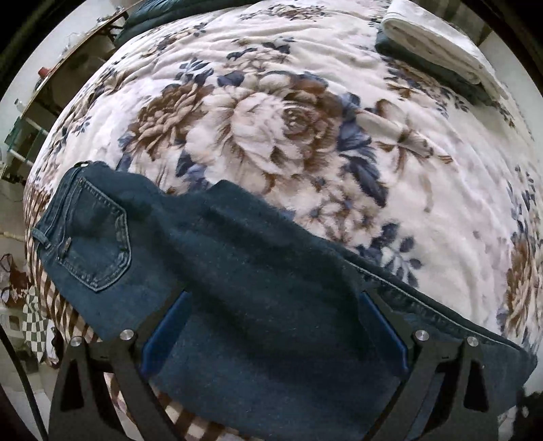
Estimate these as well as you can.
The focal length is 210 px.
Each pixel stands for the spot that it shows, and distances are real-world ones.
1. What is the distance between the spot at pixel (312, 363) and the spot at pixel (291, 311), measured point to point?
Approximately 43 millimeters.
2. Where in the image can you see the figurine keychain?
I don't see any figurine keychain in this image.
